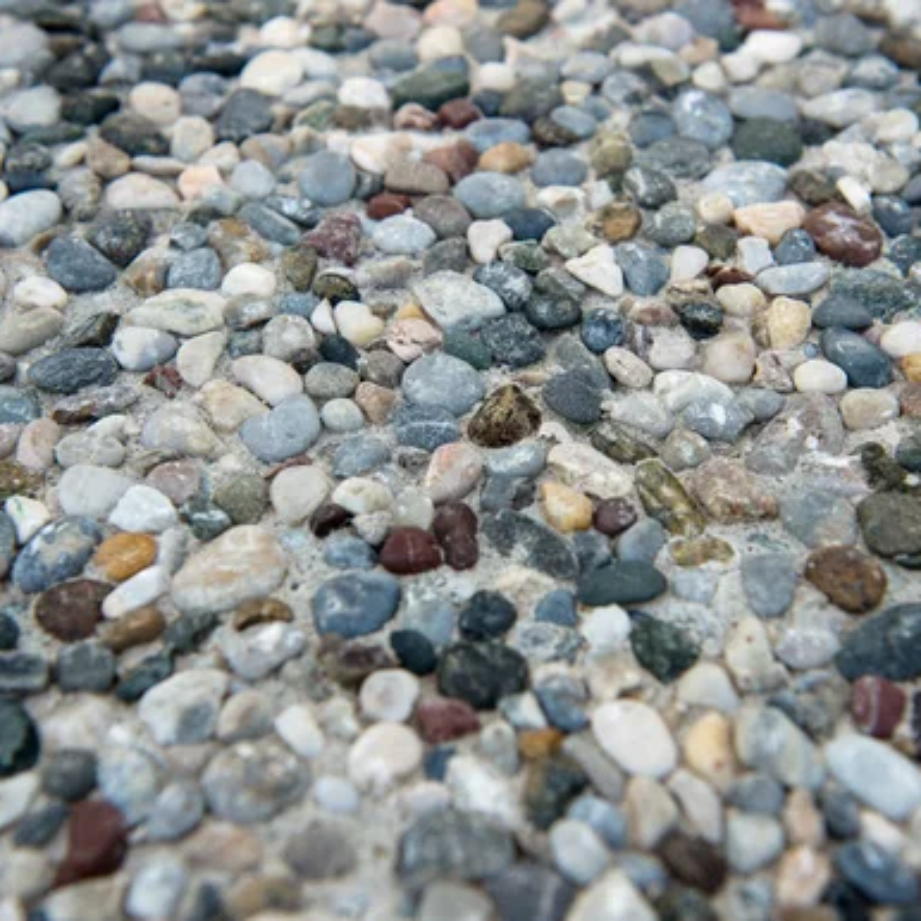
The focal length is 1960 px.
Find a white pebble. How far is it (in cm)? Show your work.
Pixel: (635, 738)
Endpoints: (600, 707), (671, 769)
Span in pixels = √((671 − 600)² + (769 − 707)²) = 94 px
Actual span ≈ 1.4 cm
Distance from the camera = focal length × actual span / span in pixels = 1960 × 1.4 / 94 = 29.2 cm
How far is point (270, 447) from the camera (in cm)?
33.6
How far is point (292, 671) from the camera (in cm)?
30.1
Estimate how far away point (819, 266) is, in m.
0.368
